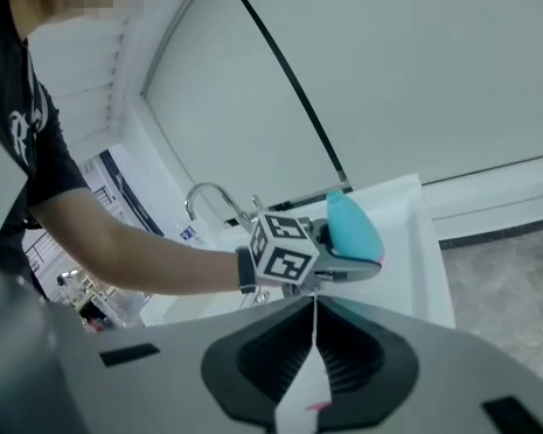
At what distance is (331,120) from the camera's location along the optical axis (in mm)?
975

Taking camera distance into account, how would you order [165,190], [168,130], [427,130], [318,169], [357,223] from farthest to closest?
[165,190], [168,130], [318,169], [427,130], [357,223]

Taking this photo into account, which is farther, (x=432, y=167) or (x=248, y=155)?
(x=248, y=155)

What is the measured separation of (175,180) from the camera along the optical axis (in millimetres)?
2140

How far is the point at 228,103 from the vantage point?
1308mm

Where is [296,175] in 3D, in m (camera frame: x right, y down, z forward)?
(0.189, -0.332, 1.381)

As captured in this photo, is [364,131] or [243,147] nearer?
[364,131]

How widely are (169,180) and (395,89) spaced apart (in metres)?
2.473

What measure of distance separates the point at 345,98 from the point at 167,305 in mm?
1358

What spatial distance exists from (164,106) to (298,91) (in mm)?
1687

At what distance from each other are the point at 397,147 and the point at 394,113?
0.205m

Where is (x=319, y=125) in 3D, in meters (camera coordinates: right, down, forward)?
(0.293, -0.603, 1.041)

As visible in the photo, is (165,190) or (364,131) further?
(165,190)

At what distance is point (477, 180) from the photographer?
1.903 ft

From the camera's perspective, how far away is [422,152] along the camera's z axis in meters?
0.753

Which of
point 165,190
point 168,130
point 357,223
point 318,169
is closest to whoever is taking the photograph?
point 357,223

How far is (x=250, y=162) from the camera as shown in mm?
1558

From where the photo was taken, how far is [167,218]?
9.983ft

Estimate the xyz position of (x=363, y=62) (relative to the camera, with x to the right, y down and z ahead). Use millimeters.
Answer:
(449, -841, 668)

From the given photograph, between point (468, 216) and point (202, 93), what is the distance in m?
2.186

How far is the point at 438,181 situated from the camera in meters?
0.779

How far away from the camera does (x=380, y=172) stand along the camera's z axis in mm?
982

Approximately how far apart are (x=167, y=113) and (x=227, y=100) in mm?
1002
